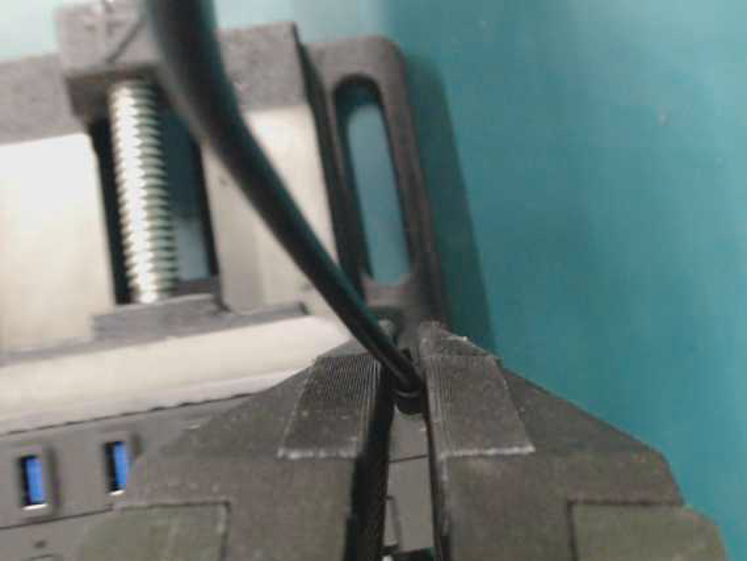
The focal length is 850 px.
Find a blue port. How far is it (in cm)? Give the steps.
Pixel: (33, 495)
Endpoints: (31, 456), (34, 506)
Apparent size = sqrt((34 - 31)^2 + (506 - 456)^2) = 50 px
Physical size: about 1.2 cm
Depth = focal length * physical size / apparent size = 850 * 1.2 / 50 = 20.4 cm
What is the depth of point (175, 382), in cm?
21.7
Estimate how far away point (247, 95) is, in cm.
25.8
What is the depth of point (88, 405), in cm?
21.5
